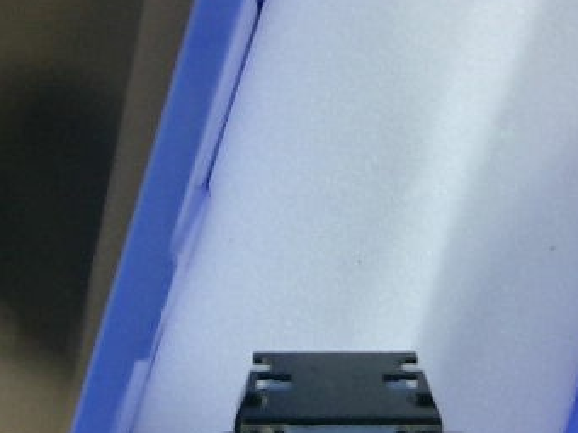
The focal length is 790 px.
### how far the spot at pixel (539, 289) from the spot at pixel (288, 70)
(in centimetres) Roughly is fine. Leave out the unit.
14

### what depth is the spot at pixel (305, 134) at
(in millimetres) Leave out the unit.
308

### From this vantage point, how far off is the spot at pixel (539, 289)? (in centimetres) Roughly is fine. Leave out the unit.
32

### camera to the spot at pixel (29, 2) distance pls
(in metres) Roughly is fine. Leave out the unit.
0.32

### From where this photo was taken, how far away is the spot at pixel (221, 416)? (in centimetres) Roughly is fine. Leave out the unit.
33

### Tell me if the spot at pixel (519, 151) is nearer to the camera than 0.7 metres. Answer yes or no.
Yes.

